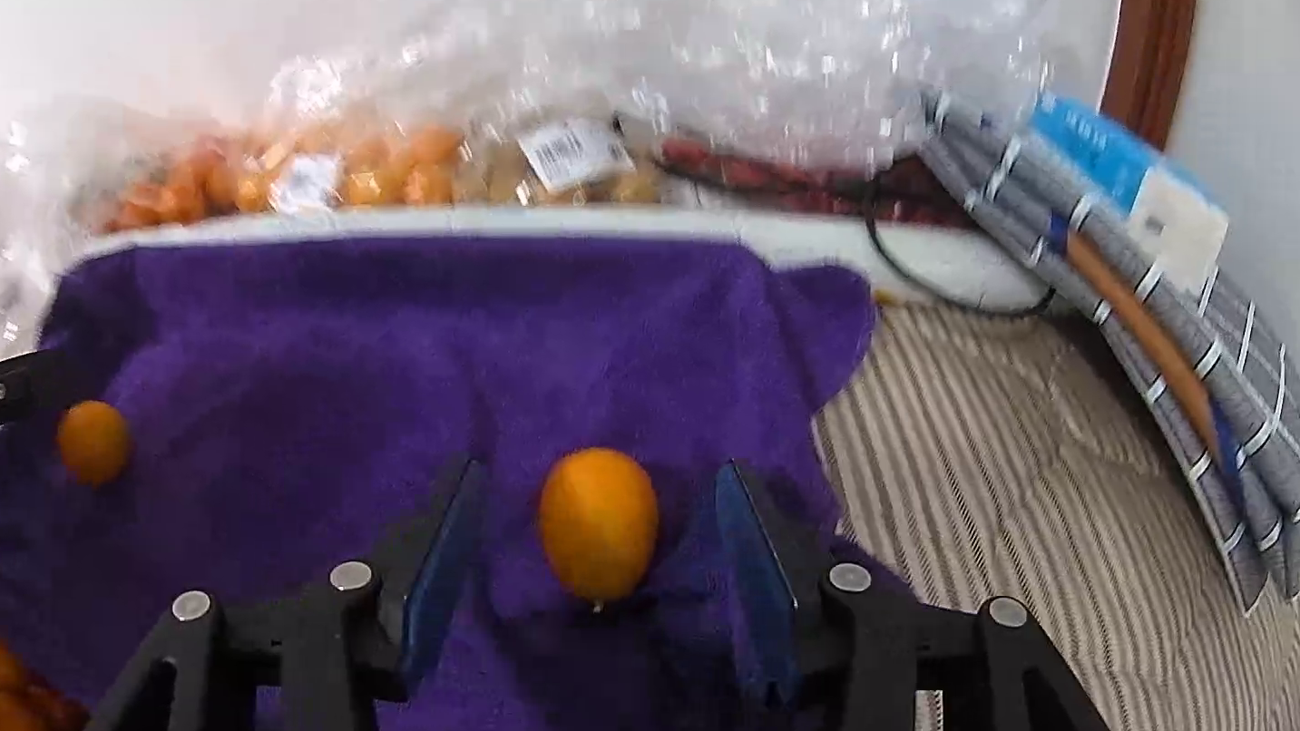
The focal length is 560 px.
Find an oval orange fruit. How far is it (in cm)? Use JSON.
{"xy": [597, 535], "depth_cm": 13.0}
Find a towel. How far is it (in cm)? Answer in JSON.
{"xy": [408, 347], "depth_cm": 21.3}
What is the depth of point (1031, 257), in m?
0.19
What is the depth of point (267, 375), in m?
0.20
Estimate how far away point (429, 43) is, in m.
0.31
